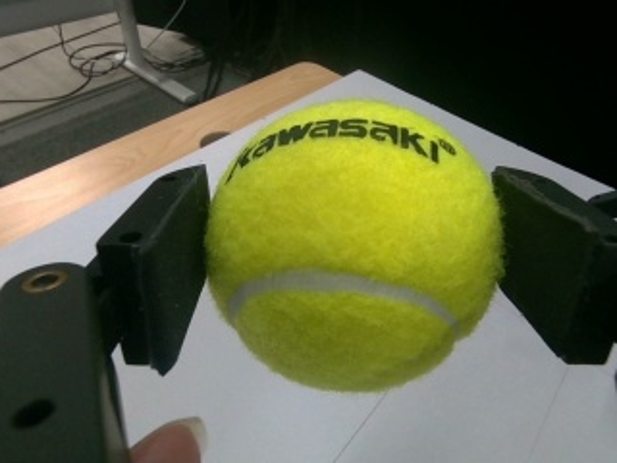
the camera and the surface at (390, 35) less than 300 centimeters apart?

yes

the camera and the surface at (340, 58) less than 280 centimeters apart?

yes

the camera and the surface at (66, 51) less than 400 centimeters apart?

yes

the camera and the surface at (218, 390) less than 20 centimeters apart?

no

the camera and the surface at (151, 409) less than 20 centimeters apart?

no

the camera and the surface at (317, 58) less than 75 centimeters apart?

no

